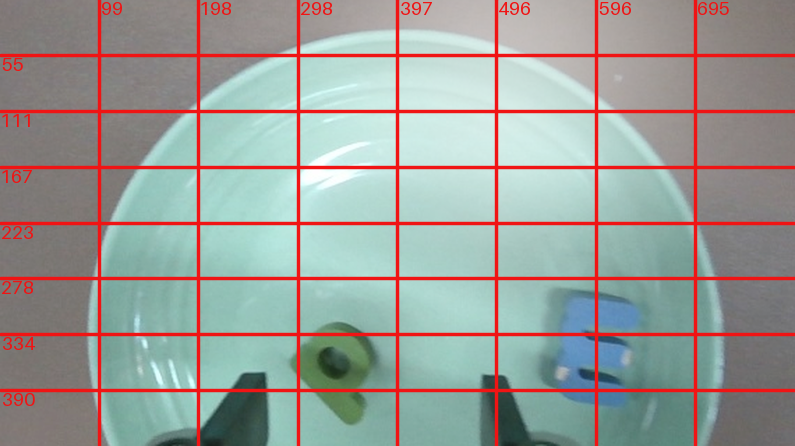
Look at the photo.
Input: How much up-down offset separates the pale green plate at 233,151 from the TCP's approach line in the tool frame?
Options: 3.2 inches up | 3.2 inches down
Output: 3.2 inches up
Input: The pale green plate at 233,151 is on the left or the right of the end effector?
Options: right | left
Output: left
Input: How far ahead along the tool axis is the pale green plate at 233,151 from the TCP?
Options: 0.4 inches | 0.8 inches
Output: 0.8 inches
